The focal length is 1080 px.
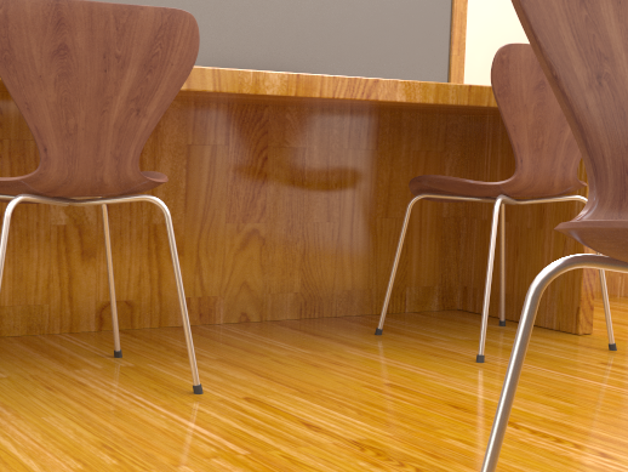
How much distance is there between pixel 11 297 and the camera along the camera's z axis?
241 centimetres

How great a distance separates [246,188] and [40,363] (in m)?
0.80

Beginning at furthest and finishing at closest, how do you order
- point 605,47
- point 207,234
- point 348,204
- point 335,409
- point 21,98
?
point 348,204 → point 207,234 → point 335,409 → point 21,98 → point 605,47

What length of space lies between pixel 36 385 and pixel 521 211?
4.93 feet

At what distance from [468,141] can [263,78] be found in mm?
1052

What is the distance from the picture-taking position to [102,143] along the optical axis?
1828 mm

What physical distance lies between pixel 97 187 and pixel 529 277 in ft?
4.75

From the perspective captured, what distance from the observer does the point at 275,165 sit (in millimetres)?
2781

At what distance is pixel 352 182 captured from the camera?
115 inches

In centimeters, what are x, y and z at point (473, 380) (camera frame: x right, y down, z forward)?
(31, 29, 218)

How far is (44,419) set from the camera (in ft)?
5.60

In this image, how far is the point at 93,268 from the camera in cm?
252

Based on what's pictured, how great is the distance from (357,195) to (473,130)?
417mm

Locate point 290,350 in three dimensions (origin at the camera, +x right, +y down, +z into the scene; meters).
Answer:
(-0.05, 0.26, 2.42)

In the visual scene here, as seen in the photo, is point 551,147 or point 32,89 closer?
point 32,89

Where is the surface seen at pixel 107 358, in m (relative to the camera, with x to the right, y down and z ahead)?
(-0.43, 0.26, 2.22)

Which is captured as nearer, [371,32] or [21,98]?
[21,98]

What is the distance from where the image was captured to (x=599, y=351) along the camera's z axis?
258 centimetres

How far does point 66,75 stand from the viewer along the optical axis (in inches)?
69.2

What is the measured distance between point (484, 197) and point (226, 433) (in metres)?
1.17

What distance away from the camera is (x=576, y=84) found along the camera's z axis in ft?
3.17

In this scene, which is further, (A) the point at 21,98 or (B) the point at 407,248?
(B) the point at 407,248

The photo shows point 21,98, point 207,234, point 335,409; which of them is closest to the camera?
point 21,98
